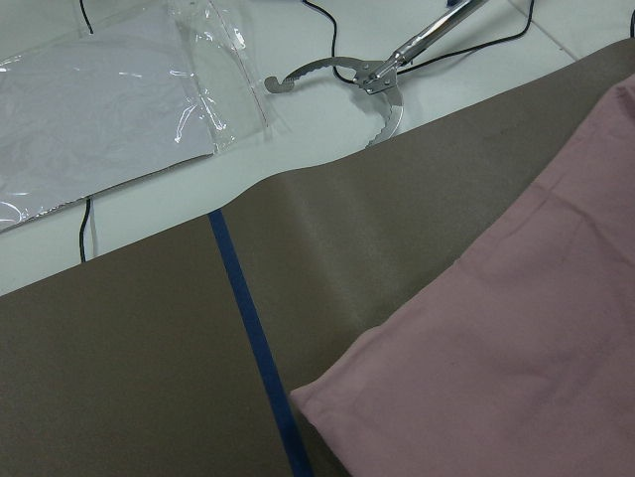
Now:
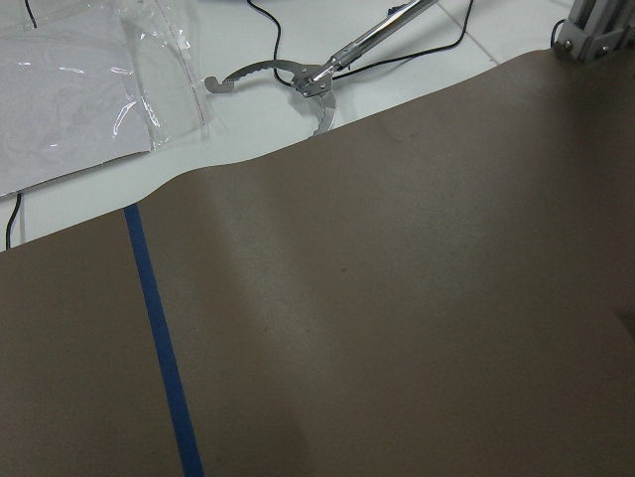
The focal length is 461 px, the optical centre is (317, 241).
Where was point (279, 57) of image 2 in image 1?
[337, 54]
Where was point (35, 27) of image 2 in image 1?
[91, 33]
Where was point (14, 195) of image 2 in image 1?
[83, 201]
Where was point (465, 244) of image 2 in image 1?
[572, 247]
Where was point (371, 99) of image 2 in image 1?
[437, 94]
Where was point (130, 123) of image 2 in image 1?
[193, 126]
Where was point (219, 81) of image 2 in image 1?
[279, 81]
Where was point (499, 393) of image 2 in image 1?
[625, 405]
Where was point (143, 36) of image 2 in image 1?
[199, 37]
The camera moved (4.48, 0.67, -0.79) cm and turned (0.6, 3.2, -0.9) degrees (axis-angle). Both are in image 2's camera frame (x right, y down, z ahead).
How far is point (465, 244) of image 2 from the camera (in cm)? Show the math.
Match in image 1: (572, 247)
Lens distortion: small
With the camera's turn undone = (572, 247) rotated by (-0.6, -3.2, 0.9) degrees = (539, 255)
Disparity in x = 539 − 465 = 74 px
Pixels from centre = 539 − 317 = 222 px
Depth = (focal length × move right − pixels from centre × move ahead) ÷ disparity = (461 × 4.48 − 222 × (-0.79)) ÷ 74 = (2065.28 − (-175.38)) ÷ 74 = 2240.66 ÷ 74 = 30.3 cm
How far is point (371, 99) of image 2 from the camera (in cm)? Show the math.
Match in image 1: (437, 94)
Lens distortion: small
With the camera's turn undone = (437, 94) rotated by (-0.6, -3.2, 0.9) degrees = (412, 103)
Disparity in x = 412 − 371 = 41 px
Pixels from centre = 412 − 317 = 95 px
Depth = (focal length × move right − pixels from centre × move ahead) ÷ disparity = (461 × 4.48 − 95 × (-0.79)) ÷ 41 = (2065.28 − (-75.05)) ÷ 41 = 2140.33 ÷ 41 = 52.2 cm
